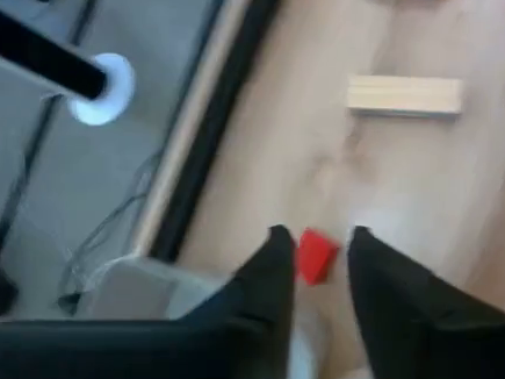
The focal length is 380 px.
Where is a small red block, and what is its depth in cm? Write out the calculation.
Pixel: (315, 257)
Edge pixels: (304, 282), (323, 233)
Span in the image = sqrt((323 - 304)^2 + (282 - 233)^2) = 53 px
Actual span: about 3.6 cm
Depth = focal length * actual span / span in the image = 380 * 3.6 / 53 = 25.8 cm
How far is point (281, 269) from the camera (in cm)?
7.8
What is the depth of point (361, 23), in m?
0.284
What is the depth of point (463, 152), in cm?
24.6
